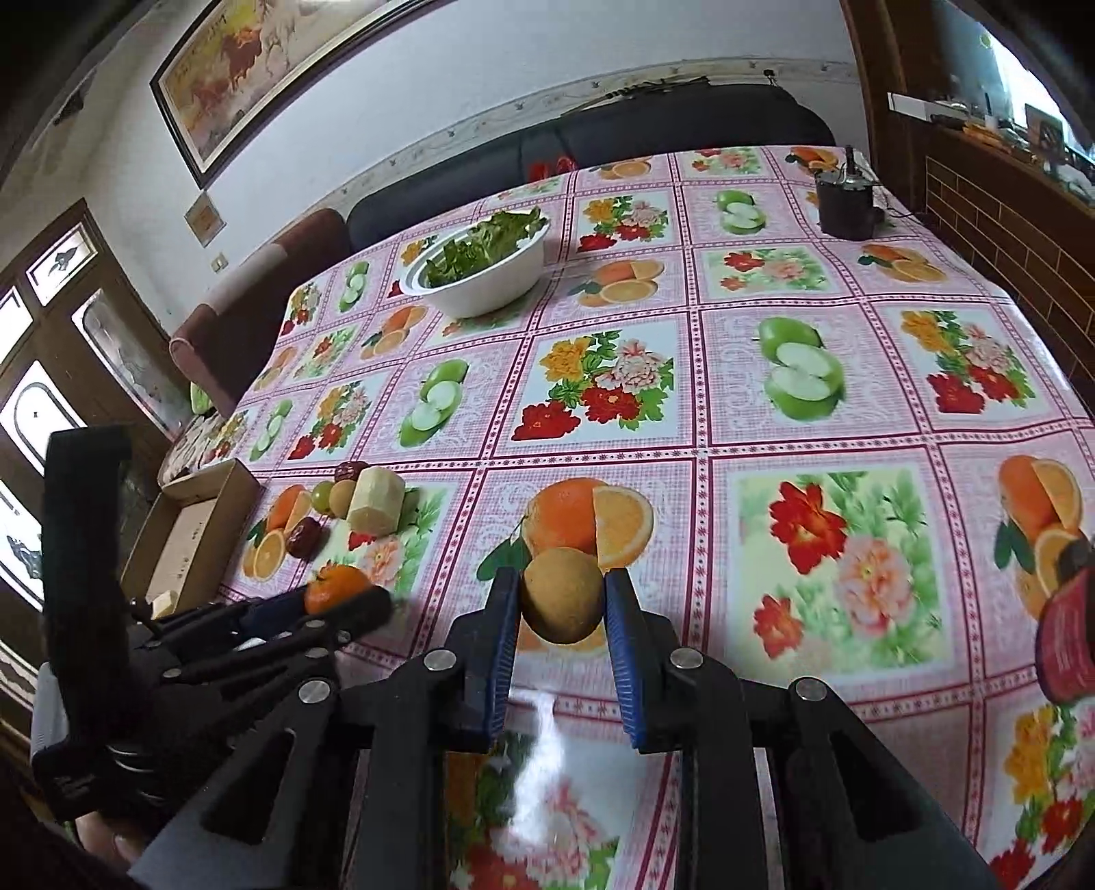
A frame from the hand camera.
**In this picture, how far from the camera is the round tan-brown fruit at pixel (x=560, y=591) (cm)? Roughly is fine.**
11 cm

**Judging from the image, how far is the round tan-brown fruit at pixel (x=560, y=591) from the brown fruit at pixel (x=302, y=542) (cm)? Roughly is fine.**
22 cm

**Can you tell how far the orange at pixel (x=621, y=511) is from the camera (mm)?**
194 mm

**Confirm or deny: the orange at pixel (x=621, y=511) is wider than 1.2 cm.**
yes

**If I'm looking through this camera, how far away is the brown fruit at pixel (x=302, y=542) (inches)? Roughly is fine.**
9 in

